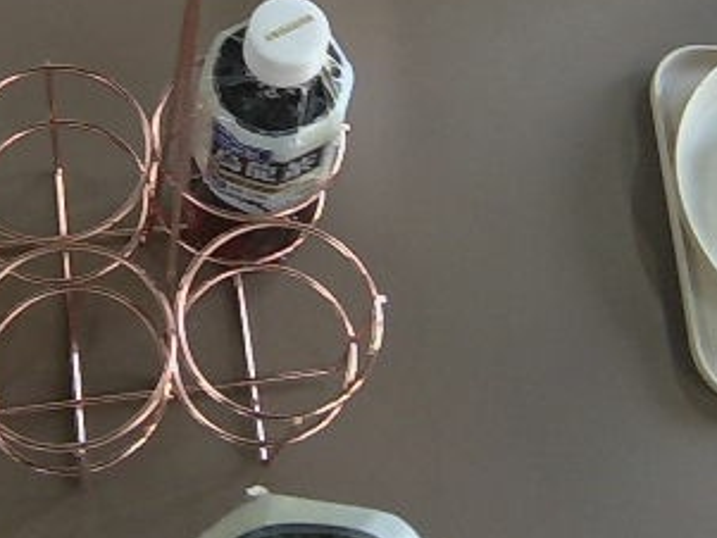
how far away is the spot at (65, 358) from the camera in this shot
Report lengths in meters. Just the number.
0.552
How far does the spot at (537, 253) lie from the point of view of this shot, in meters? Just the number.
0.622
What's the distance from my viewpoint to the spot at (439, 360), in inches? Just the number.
23.2
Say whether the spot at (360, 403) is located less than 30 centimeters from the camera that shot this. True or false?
False.
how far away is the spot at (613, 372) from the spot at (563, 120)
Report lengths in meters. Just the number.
0.149
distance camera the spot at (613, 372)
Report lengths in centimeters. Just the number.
60.6
